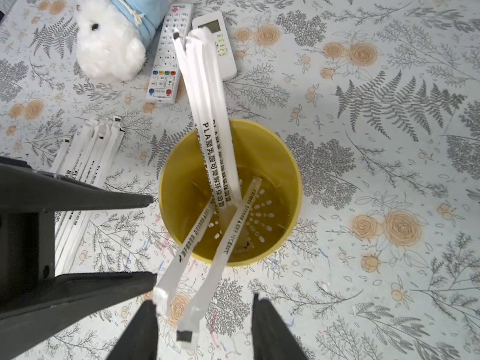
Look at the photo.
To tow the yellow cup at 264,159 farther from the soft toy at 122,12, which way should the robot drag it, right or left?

Right

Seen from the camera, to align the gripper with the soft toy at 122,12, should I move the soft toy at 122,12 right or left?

Right

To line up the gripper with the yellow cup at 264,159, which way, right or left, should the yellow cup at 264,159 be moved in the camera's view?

Left

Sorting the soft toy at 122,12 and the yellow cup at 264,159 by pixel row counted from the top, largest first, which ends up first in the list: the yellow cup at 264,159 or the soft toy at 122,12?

The yellow cup

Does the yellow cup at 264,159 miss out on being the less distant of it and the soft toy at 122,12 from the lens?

No

